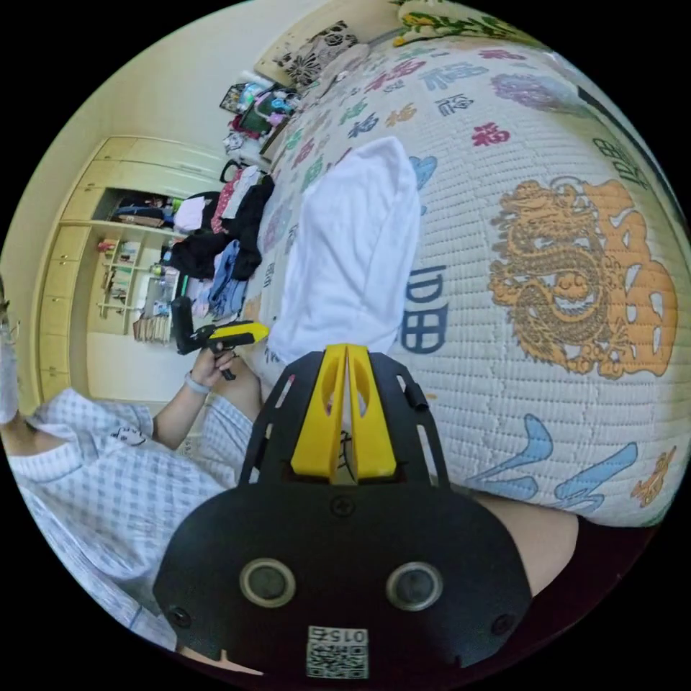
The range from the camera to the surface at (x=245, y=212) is 52.0cm.
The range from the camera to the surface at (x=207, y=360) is 33.9cm.
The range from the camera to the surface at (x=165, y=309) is 150.8cm.
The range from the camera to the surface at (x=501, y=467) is 9.4cm.
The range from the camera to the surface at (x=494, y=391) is 10.5cm.
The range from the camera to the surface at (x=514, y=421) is 9.2cm.
